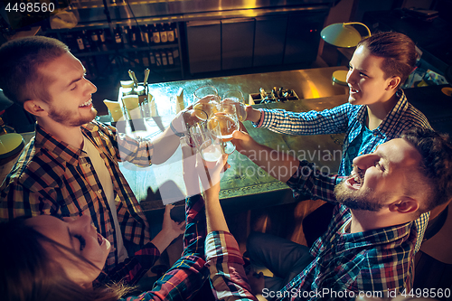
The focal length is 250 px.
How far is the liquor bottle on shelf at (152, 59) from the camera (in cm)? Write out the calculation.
Edge pixels: (151, 52), (153, 65)
Physical size ≈ 26.6 cm
Size in the image = √((153 - 151)² + (65 - 52)²) = 13 px
Depth = focal length × physical size / size in the image = 250 × 26.6 / 13 = 511.5 cm
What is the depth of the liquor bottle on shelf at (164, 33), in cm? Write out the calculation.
Edge pixels: (162, 23), (164, 42)
Physical size ≈ 37.3 cm
Size in the image = √((164 - 162)² + (42 - 23)²) = 19 px
Depth = focal length × physical size / size in the image = 250 × 37.3 / 19 = 490.8 cm
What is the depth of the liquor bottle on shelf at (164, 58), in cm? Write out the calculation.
Edge pixels: (163, 51), (165, 65)
Physical size ≈ 27.5 cm
Size in the image = √((165 - 163)² + (65 - 51)²) = 14 px
Depth = focal length × physical size / size in the image = 250 × 27.5 / 14 = 491.1 cm
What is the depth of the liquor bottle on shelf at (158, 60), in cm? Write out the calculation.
Edge pixels: (157, 52), (159, 66)
Physical size ≈ 27.6 cm
Size in the image = √((159 - 157)² + (66 - 52)²) = 14 px
Depth = focal length × physical size / size in the image = 250 × 27.6 / 14 = 492.9 cm
